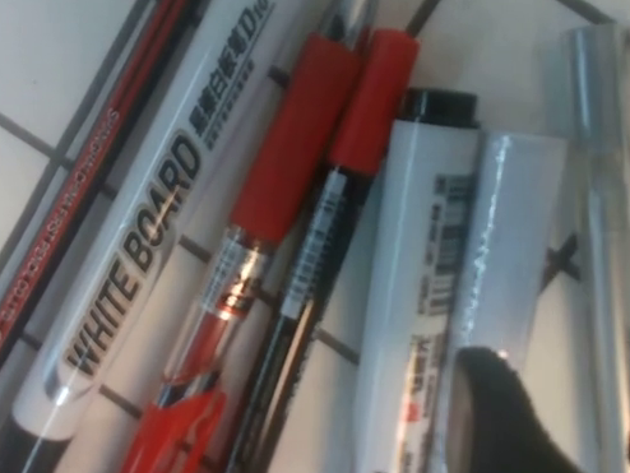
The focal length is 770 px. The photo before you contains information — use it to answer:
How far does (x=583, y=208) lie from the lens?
0.15 metres

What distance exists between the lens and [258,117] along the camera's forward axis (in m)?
0.16

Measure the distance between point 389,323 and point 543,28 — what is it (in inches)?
2.42

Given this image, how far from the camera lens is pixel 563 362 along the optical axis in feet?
0.51

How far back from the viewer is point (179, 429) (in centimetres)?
16.1

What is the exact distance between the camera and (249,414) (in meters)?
0.16

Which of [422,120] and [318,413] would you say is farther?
[318,413]

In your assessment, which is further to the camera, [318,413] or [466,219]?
[318,413]

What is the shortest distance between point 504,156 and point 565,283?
3.2cm

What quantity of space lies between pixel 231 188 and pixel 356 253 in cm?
2.9

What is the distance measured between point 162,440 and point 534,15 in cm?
11.2

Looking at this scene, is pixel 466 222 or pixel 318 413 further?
pixel 318 413

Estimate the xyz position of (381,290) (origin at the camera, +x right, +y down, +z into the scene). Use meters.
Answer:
(0.013, 0.010, 0.147)

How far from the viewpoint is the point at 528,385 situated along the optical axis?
158mm

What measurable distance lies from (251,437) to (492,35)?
0.303 feet

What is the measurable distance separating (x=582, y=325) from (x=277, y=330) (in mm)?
60

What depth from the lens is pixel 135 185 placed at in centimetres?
14.8

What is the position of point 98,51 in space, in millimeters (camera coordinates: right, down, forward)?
(-45, -38, 159)

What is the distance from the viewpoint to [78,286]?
0.15 meters

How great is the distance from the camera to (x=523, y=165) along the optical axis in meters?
0.14

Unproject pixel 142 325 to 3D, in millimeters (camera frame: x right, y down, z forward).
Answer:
(-38, 20, 168)
